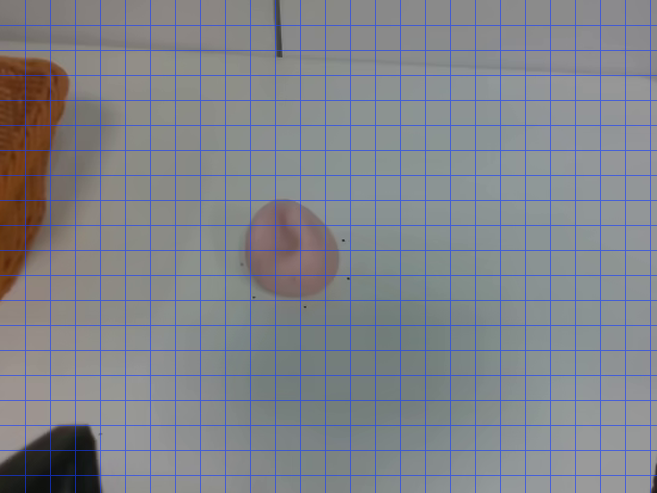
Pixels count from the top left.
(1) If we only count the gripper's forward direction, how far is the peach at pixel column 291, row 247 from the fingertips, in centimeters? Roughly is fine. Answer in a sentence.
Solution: The approach-axis offset between the TCP and the peach at pixel column 291, row 247 is 36 cm.
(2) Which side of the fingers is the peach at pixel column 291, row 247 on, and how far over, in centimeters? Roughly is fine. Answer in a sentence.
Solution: The lateral offset of the peach at pixel column 291, row 247 from the gripper fingertips is 3 cm left.
